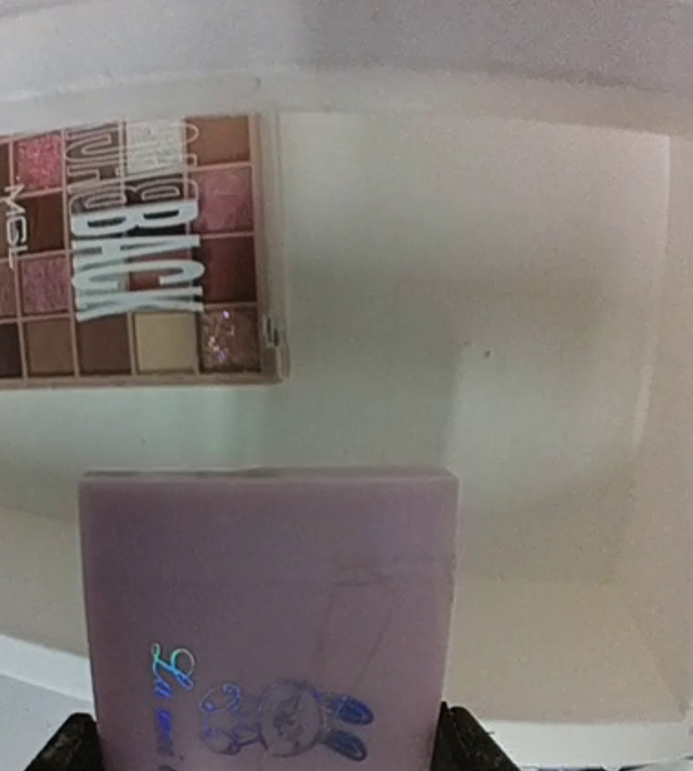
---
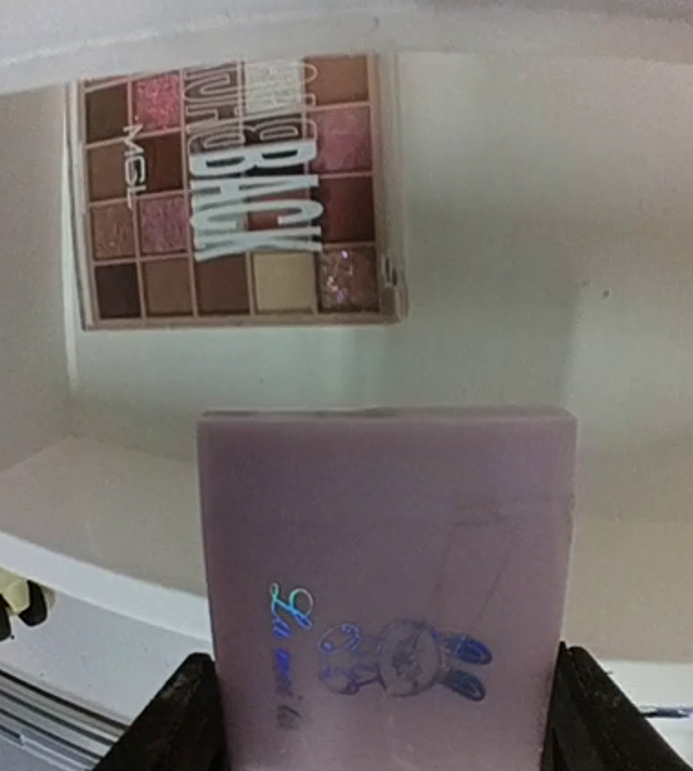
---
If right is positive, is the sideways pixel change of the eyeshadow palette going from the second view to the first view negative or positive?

negative

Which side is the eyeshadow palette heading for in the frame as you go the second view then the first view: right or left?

left

